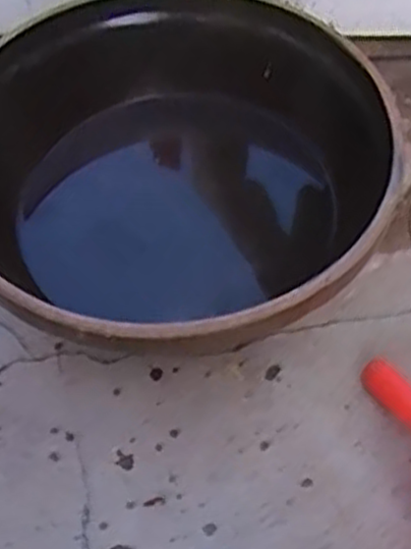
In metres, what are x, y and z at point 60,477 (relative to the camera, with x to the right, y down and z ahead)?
(-0.139, 0.195, 0.752)

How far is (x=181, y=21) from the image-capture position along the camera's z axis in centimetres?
90.9

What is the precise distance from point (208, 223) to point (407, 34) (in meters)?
0.440

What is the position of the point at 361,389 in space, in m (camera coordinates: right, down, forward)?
(0.158, 0.116, 0.785)

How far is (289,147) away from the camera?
919 mm

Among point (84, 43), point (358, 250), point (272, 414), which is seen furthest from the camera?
point (84, 43)

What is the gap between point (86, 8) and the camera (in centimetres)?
88.4

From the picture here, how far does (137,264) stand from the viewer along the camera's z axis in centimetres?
86.3

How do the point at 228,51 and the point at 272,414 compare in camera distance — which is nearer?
the point at 272,414

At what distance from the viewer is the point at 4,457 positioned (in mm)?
772

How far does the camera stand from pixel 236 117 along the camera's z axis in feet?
3.027

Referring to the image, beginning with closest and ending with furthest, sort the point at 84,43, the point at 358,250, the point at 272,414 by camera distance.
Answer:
1. the point at 358,250
2. the point at 272,414
3. the point at 84,43

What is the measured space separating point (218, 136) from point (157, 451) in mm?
373

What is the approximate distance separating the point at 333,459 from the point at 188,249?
0.907 ft

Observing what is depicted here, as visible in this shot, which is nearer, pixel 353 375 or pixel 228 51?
pixel 353 375

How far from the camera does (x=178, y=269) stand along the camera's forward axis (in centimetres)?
86.3

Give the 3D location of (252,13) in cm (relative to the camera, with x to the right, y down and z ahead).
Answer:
(5.4, -28.7, 91.0)

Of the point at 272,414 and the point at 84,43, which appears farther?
the point at 84,43

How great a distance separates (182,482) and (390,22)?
0.686 m

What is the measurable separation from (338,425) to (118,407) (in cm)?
22.2

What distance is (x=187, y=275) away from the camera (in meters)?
0.861

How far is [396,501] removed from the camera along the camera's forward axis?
72.3 centimetres

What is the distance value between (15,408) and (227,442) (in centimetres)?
22.0
